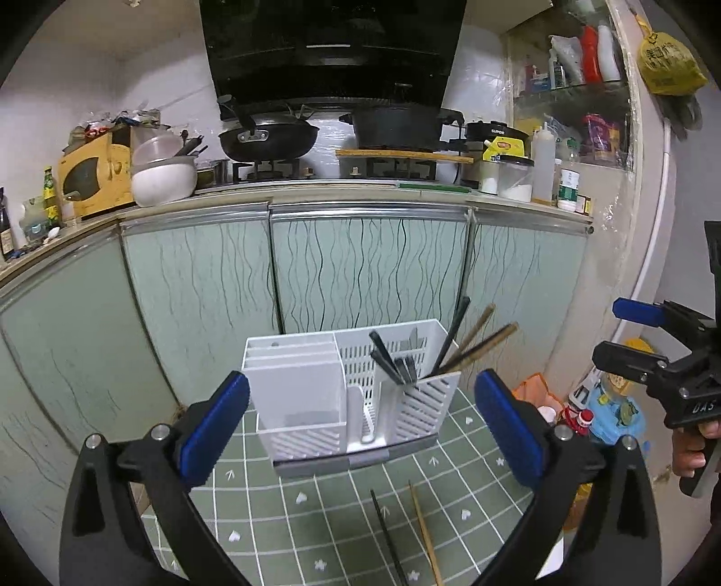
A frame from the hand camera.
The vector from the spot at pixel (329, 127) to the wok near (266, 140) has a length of 44 centimeters.
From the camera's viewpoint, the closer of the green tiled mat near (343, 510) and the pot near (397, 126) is the green tiled mat.
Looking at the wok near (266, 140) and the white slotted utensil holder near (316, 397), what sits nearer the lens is the white slotted utensil holder.
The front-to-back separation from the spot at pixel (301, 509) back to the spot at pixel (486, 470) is 5 centimeters.
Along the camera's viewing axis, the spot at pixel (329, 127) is 97 centimeters out.
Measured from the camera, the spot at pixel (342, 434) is 30 centimeters away.
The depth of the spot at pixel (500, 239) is 60 centimeters.
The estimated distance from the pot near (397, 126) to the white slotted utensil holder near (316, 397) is 74 centimeters.
